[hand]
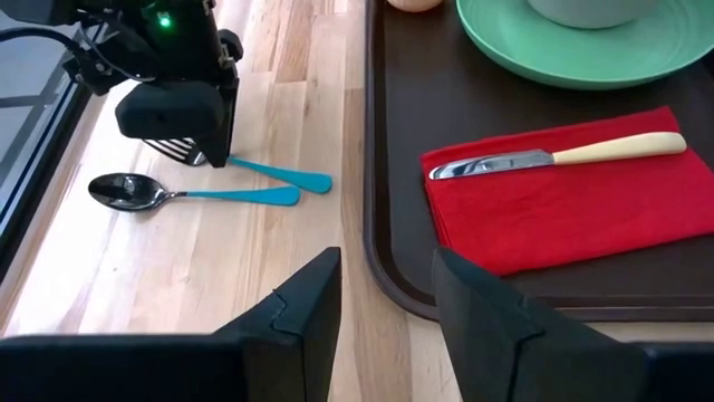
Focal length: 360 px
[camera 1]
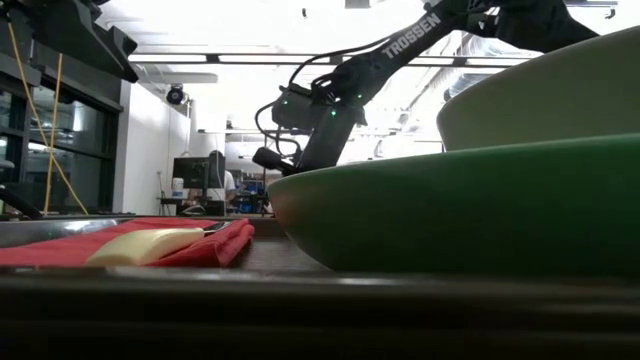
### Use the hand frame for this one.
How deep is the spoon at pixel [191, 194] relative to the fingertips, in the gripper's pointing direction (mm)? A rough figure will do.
233

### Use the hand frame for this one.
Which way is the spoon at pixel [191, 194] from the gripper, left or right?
left

